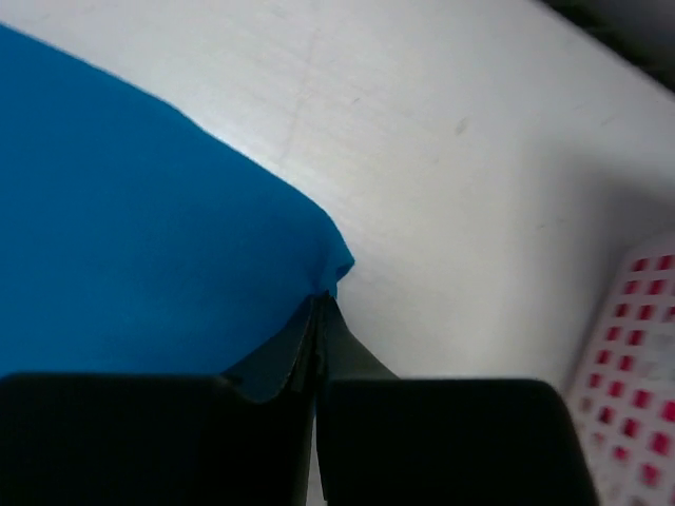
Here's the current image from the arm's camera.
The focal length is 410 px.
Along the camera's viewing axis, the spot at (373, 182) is 17.4cm out.
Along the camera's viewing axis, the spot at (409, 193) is 17.6cm out.
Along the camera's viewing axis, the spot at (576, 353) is 19.3cm out.
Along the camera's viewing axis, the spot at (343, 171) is 17.1cm out.
